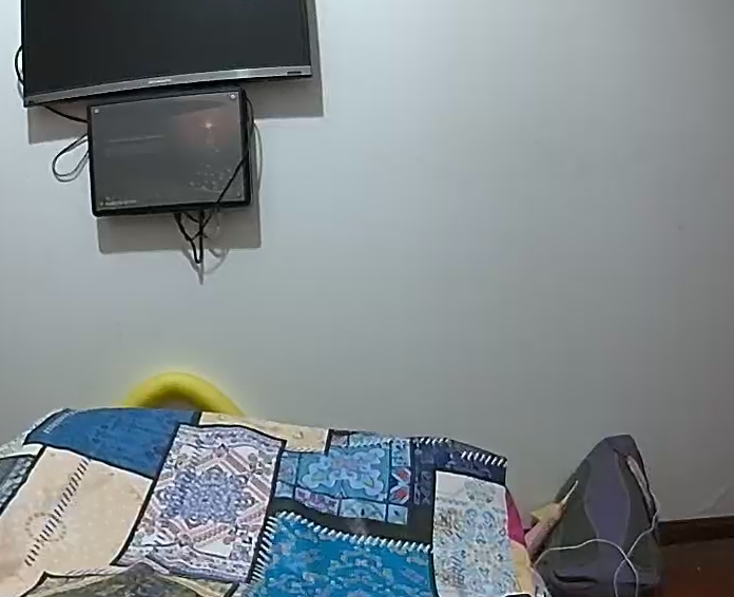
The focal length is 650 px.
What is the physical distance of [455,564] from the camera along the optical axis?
0.802 m

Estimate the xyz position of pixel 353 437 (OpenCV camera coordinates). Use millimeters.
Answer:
(-19, 217, 1013)

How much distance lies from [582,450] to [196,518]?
1288 millimetres

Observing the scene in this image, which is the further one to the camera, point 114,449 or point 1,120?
point 1,120

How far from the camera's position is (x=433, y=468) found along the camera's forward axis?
0.931 metres

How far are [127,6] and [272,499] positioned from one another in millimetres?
1268

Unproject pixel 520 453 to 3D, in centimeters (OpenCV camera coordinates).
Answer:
(43.5, 40.5, 174.1)

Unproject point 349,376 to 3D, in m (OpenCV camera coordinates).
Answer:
(-0.045, 0.199, 1.680)

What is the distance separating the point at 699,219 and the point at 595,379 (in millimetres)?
563

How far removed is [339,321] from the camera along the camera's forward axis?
1.660 metres

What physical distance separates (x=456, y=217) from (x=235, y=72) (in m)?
0.644

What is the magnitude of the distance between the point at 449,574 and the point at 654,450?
1.256 m

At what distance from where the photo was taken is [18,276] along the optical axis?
5.173 feet

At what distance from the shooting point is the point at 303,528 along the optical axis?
31.83 inches

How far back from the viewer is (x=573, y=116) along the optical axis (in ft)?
5.403

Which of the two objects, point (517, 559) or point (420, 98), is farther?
point (420, 98)

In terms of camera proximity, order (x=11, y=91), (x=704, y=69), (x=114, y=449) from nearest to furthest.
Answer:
(x=114, y=449)
(x=11, y=91)
(x=704, y=69)

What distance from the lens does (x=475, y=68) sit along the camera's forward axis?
1.613 m

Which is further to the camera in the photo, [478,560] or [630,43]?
[630,43]

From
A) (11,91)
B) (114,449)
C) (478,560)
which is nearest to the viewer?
(478,560)

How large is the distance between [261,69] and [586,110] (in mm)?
850

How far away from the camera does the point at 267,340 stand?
1654mm

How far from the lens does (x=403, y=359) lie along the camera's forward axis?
5.532 ft
